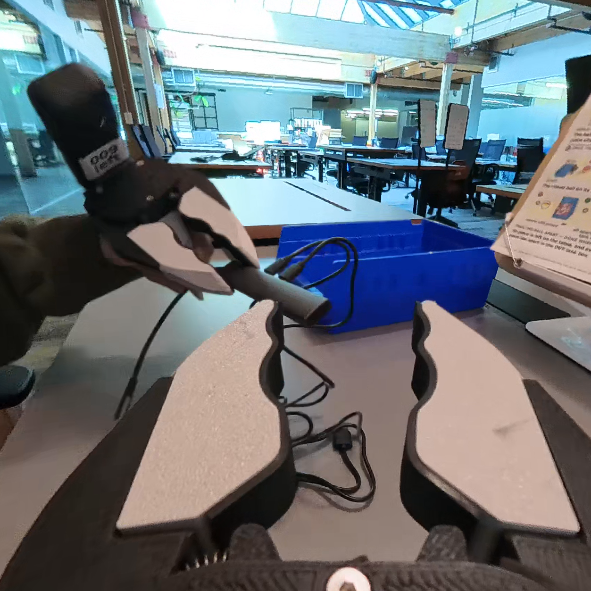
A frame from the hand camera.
point 451,148 distance to camera:
3095 millimeters
depth to point 306,488:
268 millimeters
depth of the blue bin at 390,267:
473 millimeters
point 75,505 distance to camera:
67 millimeters
